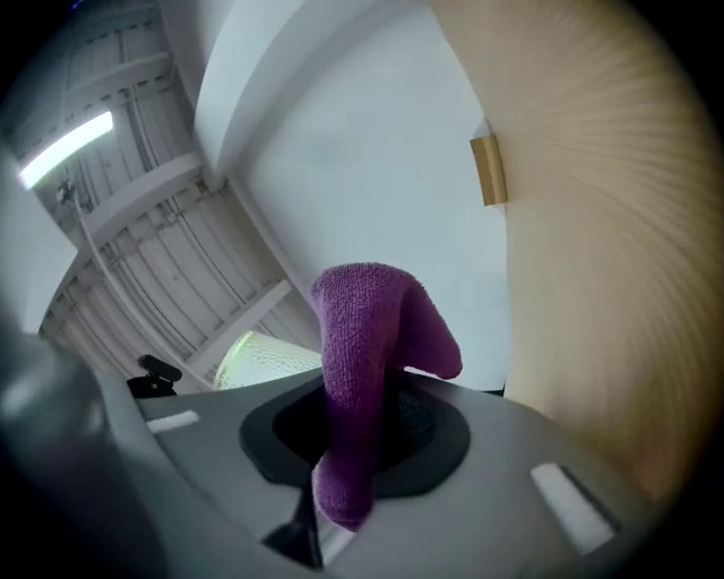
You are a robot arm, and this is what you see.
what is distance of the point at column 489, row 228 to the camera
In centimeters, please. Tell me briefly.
64.5 centimetres.

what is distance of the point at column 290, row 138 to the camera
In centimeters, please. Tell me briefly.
78.6 centimetres.

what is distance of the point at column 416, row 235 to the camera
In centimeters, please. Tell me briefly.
86.5 centimetres.

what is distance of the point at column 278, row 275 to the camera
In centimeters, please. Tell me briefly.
179.0 centimetres.

